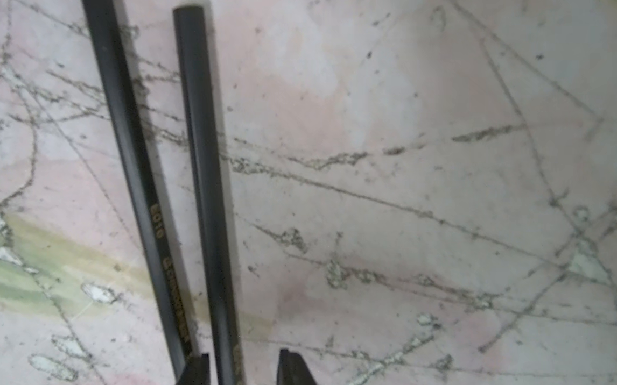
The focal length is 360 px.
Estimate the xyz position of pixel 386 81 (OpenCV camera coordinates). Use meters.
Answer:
(0.019, -0.027, 0.097)

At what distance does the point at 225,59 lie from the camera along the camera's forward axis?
0.087 metres

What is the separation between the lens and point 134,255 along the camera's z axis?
0.098 meters

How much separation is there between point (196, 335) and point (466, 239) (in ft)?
0.272

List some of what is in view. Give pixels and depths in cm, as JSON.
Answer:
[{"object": "black pencil", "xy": [210, 189], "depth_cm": 9.3}]

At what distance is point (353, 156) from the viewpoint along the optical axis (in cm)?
10.1

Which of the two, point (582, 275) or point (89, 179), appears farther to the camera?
point (582, 275)

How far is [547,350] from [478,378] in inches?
0.86

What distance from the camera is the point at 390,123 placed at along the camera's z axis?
0.100 m

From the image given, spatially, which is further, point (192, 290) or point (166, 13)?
point (192, 290)

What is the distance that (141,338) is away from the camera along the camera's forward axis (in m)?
0.106

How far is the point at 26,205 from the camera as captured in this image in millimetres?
88

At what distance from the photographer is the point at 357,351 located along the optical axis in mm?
119

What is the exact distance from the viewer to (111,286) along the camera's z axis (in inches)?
3.92

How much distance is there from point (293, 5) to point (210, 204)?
0.051 metres

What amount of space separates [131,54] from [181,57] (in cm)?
1.3

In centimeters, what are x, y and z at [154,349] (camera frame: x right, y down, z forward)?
(-4.8, 4.5, 10.8)
